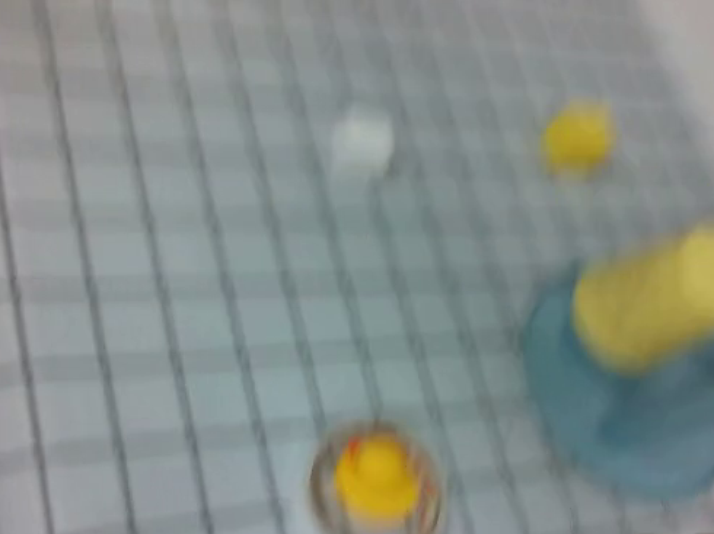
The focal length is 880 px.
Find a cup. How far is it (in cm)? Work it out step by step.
Position in the image: (665, 299)
Edges: (650, 247), (687, 346)
Span in pixels = √((687 − 650)² + (346 − 247)²) = 106 px
Real span ≈ 6.0 cm
Depth = focal length × real span ÷ span in pixels = 880 × 6.0 ÷ 106 = 49.8 cm
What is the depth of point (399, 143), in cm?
62.7
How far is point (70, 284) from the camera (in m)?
0.491
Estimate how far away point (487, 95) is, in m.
0.681
